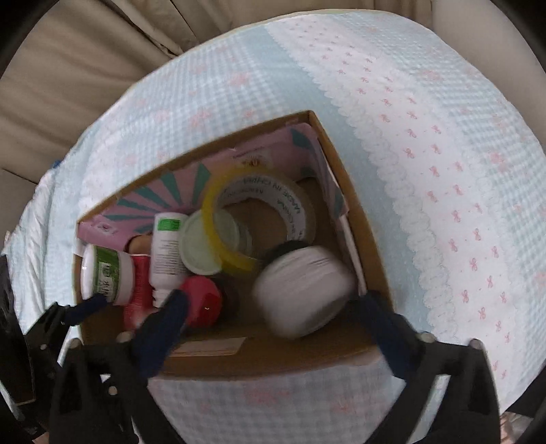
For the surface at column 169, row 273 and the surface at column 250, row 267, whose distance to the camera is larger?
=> the surface at column 169, row 273
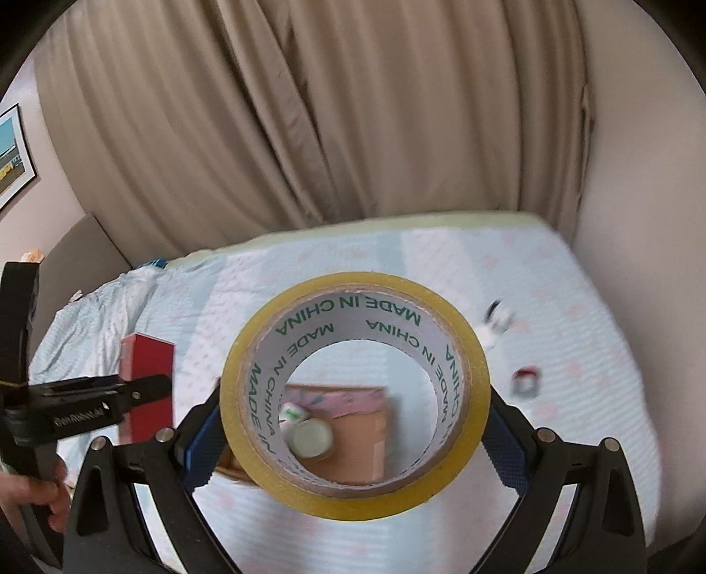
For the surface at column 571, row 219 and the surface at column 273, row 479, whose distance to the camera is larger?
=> the surface at column 571, row 219
